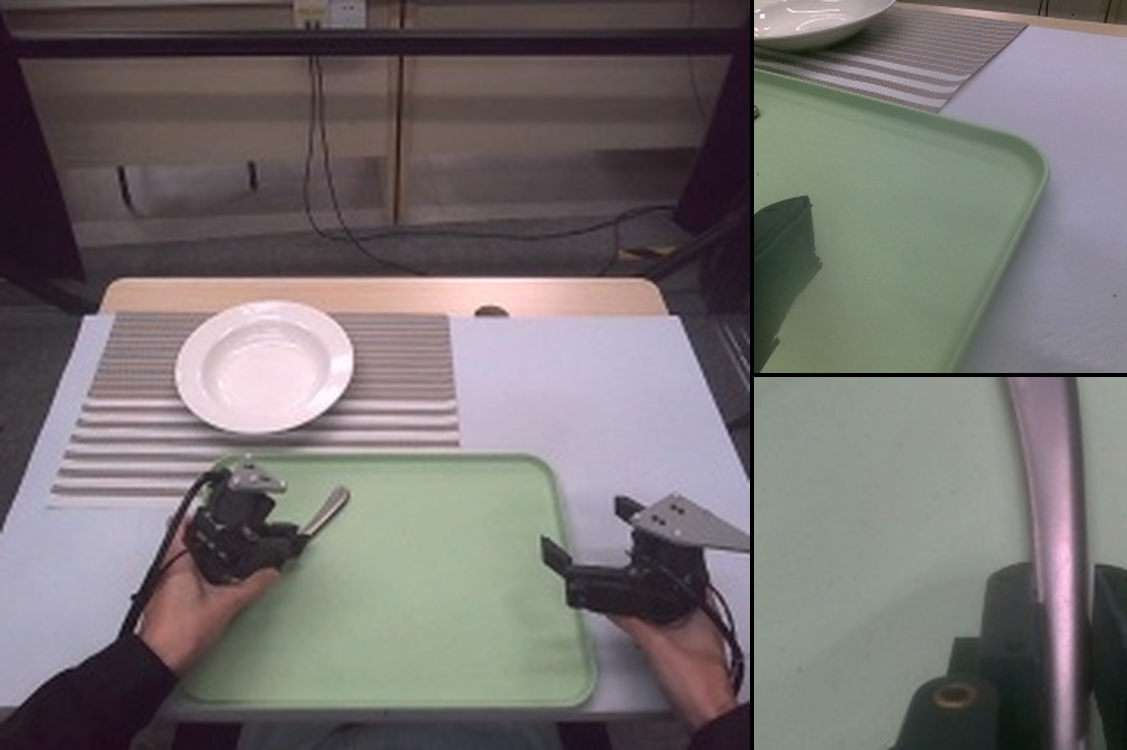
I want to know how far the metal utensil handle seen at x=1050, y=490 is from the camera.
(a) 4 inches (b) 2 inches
a
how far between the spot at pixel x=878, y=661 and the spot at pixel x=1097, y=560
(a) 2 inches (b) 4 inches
a
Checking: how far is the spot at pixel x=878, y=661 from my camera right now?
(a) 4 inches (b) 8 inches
a
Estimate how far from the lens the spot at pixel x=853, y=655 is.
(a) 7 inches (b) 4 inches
b
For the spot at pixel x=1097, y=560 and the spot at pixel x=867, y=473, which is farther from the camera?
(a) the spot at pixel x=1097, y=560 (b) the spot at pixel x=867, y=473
b
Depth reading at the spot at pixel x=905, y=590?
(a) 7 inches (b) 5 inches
b
